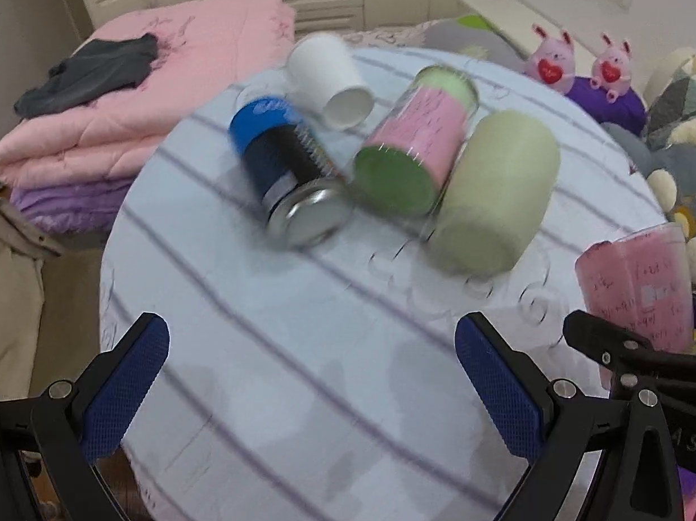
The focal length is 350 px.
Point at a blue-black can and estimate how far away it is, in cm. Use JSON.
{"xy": [300, 187], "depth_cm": 21.0}
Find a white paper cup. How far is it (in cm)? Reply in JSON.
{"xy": [328, 85], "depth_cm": 29.7}
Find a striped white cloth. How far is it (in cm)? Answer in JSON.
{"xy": [312, 430], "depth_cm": 16.9}
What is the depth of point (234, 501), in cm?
14.3
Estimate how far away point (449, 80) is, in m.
0.26
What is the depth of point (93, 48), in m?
0.93
